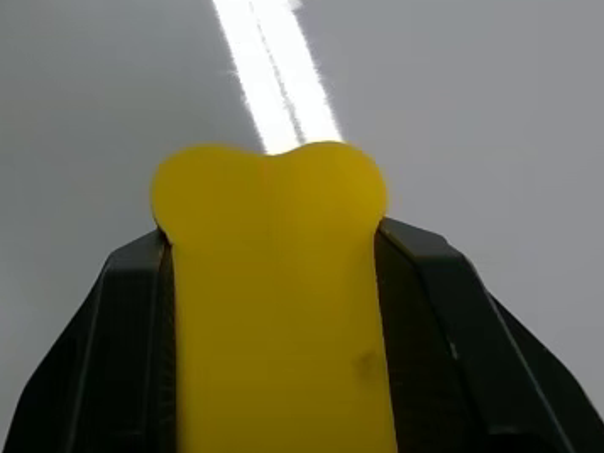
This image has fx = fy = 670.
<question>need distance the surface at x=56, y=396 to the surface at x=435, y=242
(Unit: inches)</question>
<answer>The distance separating the surface at x=56, y=396 and the surface at x=435, y=242 is roughly 2 in.</answer>
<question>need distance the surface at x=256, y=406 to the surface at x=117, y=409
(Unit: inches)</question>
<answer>The distance separating the surface at x=256, y=406 and the surface at x=117, y=409 is roughly 1 in.</answer>
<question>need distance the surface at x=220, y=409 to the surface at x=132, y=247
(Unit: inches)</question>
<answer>The distance separating the surface at x=220, y=409 and the surface at x=132, y=247 is roughly 1 in.</answer>
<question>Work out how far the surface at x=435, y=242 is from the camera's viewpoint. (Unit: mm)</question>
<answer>From where the picture was taken, the surface at x=435, y=242 is about 91 mm away.</answer>
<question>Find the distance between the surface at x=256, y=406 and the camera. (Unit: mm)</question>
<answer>In this image, the depth of the surface at x=256, y=406 is roughly 81 mm.</answer>
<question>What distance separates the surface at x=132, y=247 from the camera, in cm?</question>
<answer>The distance between the lens and the surface at x=132, y=247 is 9 cm.</answer>
